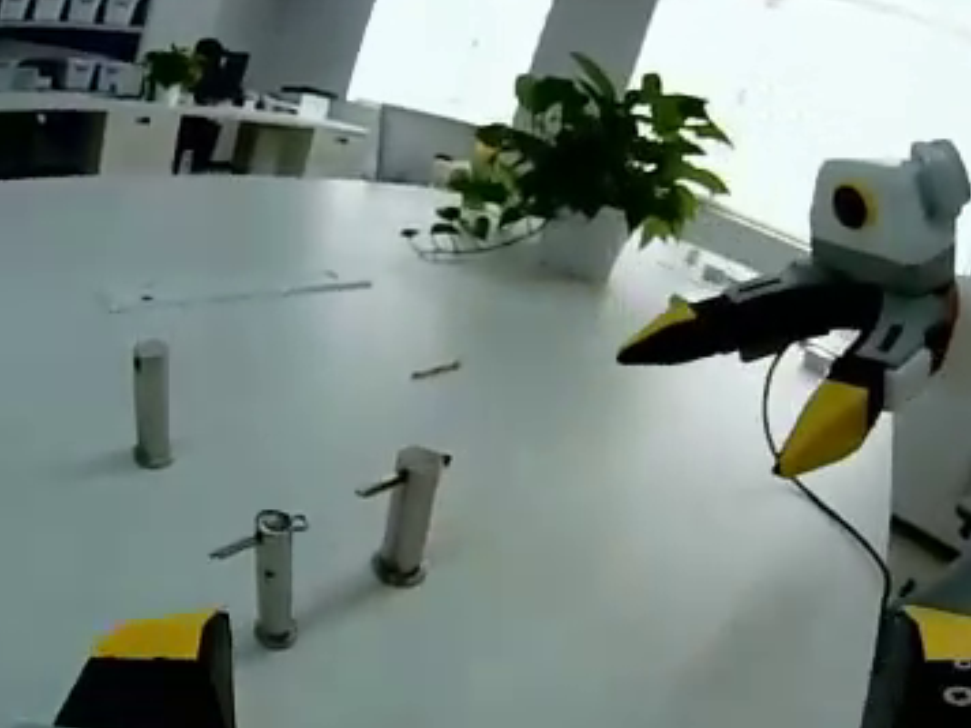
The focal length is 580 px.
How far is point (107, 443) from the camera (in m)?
0.25
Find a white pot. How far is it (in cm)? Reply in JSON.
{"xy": [576, 246], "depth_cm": 90.1}
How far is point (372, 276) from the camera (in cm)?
63.7
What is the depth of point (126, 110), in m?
1.94
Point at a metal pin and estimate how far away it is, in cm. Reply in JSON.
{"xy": [399, 554], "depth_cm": 24.3}
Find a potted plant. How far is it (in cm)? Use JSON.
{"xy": [601, 164], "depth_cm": 83.7}
